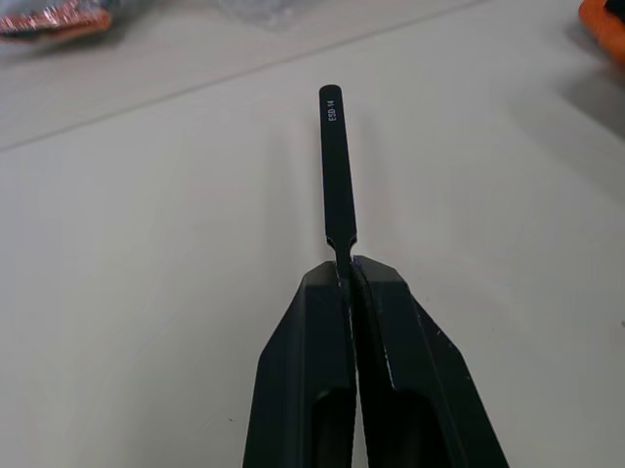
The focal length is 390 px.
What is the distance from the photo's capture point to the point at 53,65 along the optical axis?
0.824 feet

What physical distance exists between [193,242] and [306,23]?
15.8 centimetres

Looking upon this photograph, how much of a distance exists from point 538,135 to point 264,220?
4.01 inches

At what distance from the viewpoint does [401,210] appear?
0.12 m

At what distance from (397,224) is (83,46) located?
264mm

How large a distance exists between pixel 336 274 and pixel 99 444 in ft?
0.23

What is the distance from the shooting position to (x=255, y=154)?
15.1cm

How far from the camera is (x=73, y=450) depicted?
0.09 m

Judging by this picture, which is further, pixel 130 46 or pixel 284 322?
pixel 130 46

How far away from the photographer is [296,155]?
0.476ft

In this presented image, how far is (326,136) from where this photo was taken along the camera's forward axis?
134 millimetres

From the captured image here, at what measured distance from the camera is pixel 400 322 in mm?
68

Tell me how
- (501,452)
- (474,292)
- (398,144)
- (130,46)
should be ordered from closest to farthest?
(501,452) < (474,292) < (398,144) < (130,46)

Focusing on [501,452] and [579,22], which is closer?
[501,452]

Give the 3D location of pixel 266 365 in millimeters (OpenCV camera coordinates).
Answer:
(-8, 22, 64)

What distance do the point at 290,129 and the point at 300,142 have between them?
11 millimetres

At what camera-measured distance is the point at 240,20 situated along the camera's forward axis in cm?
23.7

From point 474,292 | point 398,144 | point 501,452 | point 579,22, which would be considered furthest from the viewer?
point 579,22

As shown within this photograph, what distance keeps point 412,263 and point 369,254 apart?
0.01m

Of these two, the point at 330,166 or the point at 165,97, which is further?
the point at 165,97

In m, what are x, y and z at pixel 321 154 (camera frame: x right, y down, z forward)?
(0.003, -0.026, 0.129)

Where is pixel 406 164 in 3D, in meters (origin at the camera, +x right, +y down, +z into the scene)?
(0.032, -0.024, 0.133)

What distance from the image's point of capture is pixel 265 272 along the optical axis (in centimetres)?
11.5
